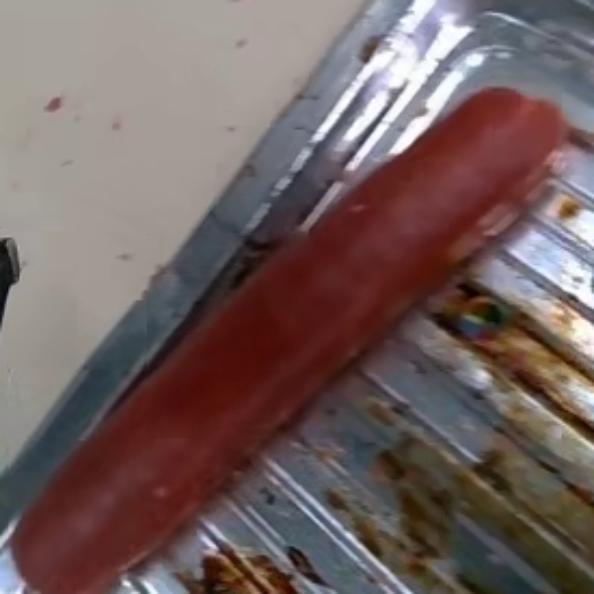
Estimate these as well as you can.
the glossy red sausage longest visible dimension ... 10.3 centimetres
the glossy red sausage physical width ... 2.0 centimetres
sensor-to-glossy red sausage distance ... 12.0 centimetres
